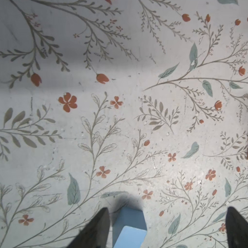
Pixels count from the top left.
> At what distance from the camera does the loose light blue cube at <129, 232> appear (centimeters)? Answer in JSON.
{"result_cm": 18.5}
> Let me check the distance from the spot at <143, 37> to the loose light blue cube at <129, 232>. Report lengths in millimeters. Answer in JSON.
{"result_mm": 197}
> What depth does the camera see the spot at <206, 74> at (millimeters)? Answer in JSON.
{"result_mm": 184}
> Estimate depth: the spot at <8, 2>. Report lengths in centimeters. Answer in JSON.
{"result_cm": 16.5}
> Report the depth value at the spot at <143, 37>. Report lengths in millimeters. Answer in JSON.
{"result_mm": 173}
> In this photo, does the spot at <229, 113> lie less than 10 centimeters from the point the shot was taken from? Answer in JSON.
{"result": false}
